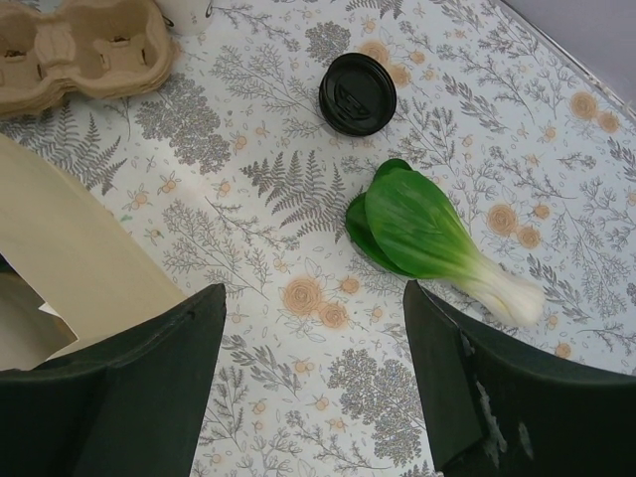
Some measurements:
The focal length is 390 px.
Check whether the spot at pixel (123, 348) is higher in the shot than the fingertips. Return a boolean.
False.
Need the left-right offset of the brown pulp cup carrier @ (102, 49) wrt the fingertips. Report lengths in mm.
Probably 242mm left.
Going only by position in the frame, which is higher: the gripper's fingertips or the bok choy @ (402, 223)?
In the frame, the bok choy @ (402, 223) appears higher than the gripper's fingertips.
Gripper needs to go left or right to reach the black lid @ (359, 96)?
right
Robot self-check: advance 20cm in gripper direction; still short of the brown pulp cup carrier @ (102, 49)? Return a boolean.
true
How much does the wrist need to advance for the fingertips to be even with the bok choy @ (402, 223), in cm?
Looks like 19.1cm.
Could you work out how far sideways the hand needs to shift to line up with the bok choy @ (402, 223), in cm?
8.7cm right, approximately.
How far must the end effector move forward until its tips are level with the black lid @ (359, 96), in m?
Close to 0.344m.
